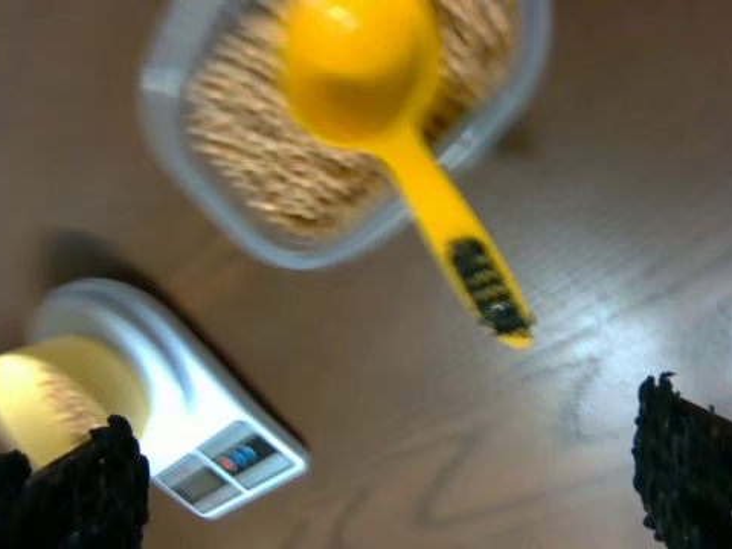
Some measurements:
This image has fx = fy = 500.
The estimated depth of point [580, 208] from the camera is 24.2 cm.
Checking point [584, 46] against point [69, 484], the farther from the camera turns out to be point [584, 46].
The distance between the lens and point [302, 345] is 34.1 cm.
